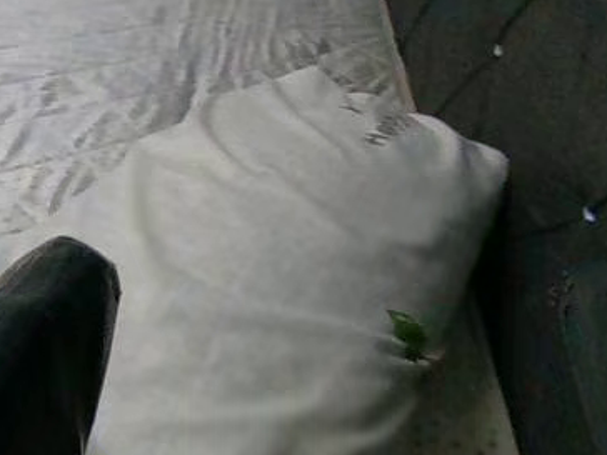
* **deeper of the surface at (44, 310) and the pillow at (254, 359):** the pillow at (254, 359)
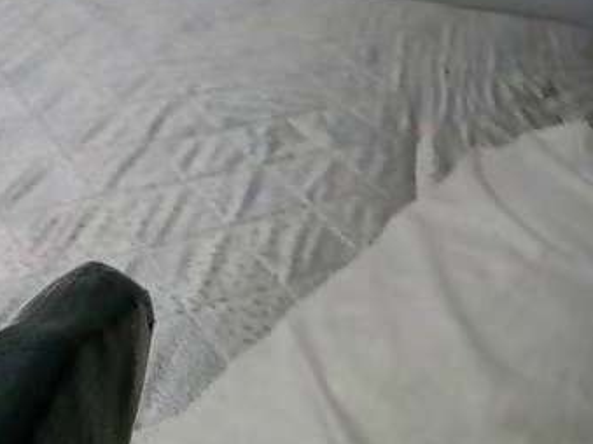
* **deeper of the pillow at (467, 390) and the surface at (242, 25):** the surface at (242, 25)
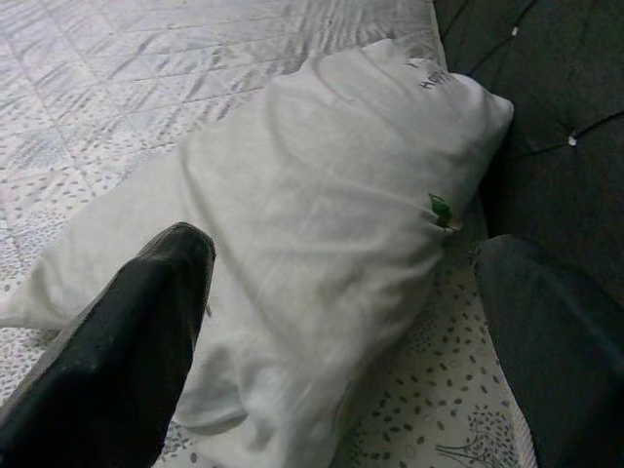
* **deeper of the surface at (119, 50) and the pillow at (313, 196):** the surface at (119, 50)
